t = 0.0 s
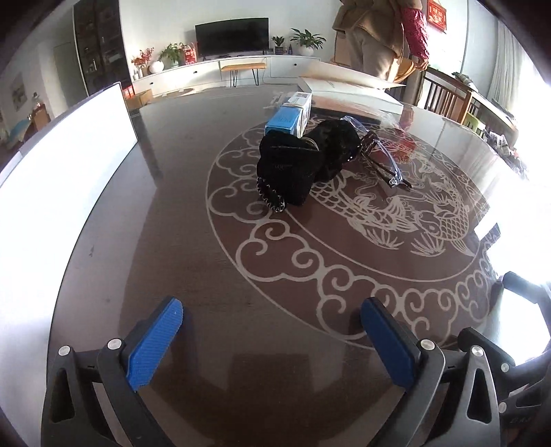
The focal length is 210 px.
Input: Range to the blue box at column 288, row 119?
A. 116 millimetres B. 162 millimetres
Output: B
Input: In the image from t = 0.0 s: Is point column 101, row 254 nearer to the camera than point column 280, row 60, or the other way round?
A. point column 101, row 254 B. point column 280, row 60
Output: A
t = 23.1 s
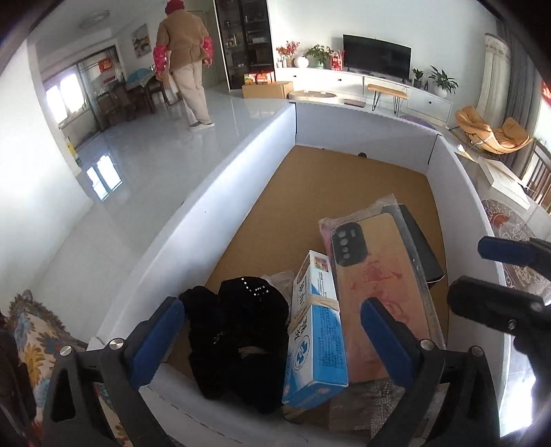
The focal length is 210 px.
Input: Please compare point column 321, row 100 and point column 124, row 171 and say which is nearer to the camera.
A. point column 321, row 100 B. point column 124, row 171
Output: B
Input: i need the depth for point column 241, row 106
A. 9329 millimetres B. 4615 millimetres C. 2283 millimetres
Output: C
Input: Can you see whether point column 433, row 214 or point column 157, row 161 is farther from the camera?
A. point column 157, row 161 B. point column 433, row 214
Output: A
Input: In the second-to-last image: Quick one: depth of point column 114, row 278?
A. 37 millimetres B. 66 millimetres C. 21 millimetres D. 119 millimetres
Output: D
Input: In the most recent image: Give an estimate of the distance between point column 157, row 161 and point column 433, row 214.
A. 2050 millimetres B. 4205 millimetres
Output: A
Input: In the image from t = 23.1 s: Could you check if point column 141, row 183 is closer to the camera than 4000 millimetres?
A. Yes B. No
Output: A
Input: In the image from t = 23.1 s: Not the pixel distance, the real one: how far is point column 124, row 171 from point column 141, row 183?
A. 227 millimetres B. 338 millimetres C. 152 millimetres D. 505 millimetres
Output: D
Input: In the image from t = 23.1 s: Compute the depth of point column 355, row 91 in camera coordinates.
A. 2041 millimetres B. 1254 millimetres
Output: A
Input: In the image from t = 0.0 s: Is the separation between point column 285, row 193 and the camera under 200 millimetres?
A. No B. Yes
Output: B
